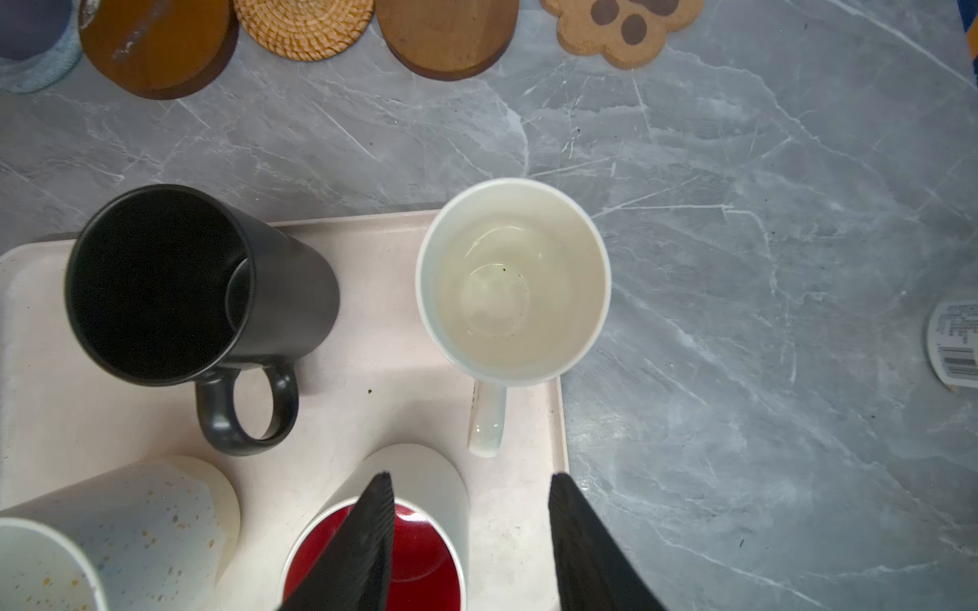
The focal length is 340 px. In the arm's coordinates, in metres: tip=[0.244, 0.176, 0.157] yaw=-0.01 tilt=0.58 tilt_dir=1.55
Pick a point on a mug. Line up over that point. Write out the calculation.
Mug: at (514, 270)
Going straight down, the gripper lands at: (480, 439)
Error right in the image ≈ 0.024 m
Error up in the image ≈ 0.086 m
Image right, in the arm's axes = (cos(yaw), sin(yaw)) = (cos(-0.01), sin(-0.01)) = (1.000, -0.010)
Image up, in the arm's axes = (-sin(yaw), cos(yaw)) = (0.010, 1.000)
Move = error right * image right + error up * image up = 0.024 * (1.000, -0.010) + 0.086 * (0.010, 1.000) = (0.025, 0.086) m
Goal = tip + move = (0.244, 0.176) + (0.025, 0.086) = (0.269, 0.262) m
Length of the move = sqrt(0.025^2 + 0.086^2) = 0.090 m
Lined up before moving (within 0.02 m)? 0.090 >= 0.02, so no
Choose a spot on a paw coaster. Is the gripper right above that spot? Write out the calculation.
Paw coaster: at (616, 28)
Going straight down, the gripper lands at: (480, 439)
Error right in the image ≈ 0.105 m
Error up in the image ≈ 0.264 m
Image right, in the arm's axes = (cos(yaw), sin(yaw)) = (cos(-0.01), sin(-0.01)) = (1.000, -0.010)
Image up, in the arm's axes = (-sin(yaw), cos(yaw)) = (0.010, 1.000)
Move = error right * image right + error up * image up = 0.105 * (1.000, -0.010) + 0.264 * (0.010, 1.000) = (0.108, 0.263) m
Goal = tip + move = (0.244, 0.176) + (0.108, 0.263) = (0.352, 0.439) m
Length of the move = sqrt(0.108^2 + 0.263^2) = 0.284 m
Lined up (within 0.02 m)? 0.284 >= 0.02, so no
